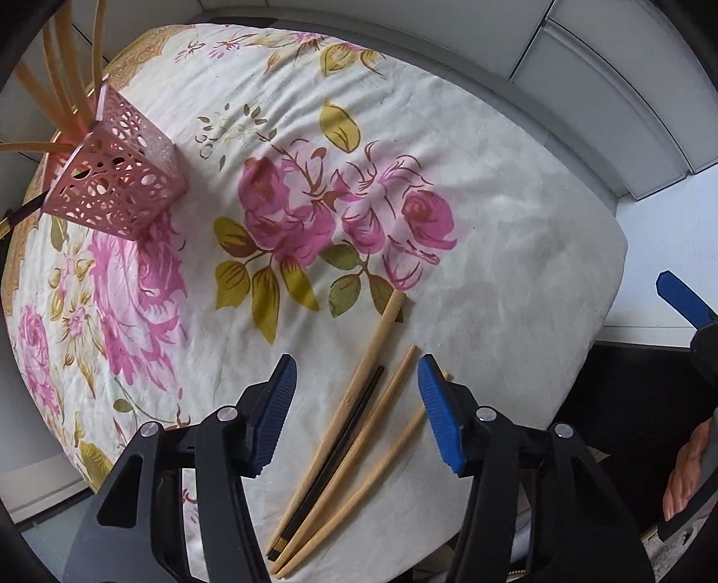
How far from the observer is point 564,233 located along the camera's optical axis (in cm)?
15.3

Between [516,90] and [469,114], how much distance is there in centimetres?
49.4

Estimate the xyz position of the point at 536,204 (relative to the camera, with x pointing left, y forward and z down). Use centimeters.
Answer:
(-12.2, 15.5, -6.1)

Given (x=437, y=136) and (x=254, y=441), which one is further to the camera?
(x=437, y=136)

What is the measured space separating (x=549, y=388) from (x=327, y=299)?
0.159 metres

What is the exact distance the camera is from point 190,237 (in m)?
0.165

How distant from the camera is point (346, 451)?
15.0cm

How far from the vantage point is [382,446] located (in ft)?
0.489

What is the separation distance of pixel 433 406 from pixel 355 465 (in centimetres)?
9.0

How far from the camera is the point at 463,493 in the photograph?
0.143 m

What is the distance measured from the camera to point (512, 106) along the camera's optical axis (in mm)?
492

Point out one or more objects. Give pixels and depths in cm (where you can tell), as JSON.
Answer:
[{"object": "floral cloth", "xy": [313, 215], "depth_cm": 16.3}, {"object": "pink perforated holder", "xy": [119, 189]}]

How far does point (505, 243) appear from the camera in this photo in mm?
155

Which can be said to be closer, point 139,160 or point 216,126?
point 139,160

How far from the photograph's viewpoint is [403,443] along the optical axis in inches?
5.86

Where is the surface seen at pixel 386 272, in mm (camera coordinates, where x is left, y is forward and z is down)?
(-16, 158, -12)

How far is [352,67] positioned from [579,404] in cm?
31.8

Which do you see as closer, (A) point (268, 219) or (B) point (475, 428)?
(B) point (475, 428)
